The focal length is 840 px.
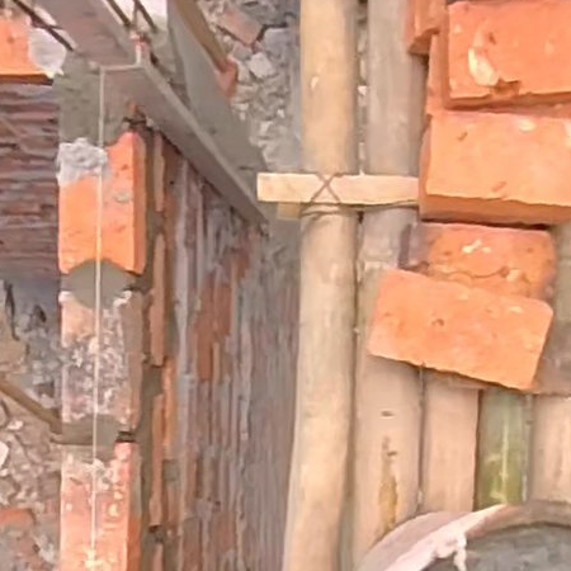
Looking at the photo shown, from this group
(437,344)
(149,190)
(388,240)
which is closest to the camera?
(437,344)

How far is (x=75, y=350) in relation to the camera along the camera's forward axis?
925 millimetres

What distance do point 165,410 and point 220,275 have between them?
17.99 inches

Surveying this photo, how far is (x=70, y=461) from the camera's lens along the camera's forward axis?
0.920 metres

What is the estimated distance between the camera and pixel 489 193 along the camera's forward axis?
787 millimetres

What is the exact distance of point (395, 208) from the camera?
88.6 centimetres

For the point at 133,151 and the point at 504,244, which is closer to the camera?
the point at 504,244

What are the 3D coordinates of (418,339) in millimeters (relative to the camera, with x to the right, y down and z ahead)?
(126, 52, 788)

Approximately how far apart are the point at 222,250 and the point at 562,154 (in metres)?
0.799

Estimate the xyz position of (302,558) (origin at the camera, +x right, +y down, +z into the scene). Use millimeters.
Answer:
(18, 292, 870)

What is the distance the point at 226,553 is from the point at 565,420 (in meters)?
0.803

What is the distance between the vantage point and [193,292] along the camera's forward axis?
4.048 ft

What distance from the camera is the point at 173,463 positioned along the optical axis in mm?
1058

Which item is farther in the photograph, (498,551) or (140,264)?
(140,264)

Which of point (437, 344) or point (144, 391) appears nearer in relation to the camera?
point (437, 344)

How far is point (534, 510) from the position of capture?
665 mm

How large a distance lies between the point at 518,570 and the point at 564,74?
17.42 inches

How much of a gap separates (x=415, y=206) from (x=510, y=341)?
180 mm

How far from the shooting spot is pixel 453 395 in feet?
2.905

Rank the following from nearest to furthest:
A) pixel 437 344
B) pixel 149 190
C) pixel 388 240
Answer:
pixel 437 344, pixel 388 240, pixel 149 190

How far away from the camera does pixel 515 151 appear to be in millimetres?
788

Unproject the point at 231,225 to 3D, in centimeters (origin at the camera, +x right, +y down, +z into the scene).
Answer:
(-9.5, -10.4, 154.4)

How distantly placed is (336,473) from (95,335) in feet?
0.982
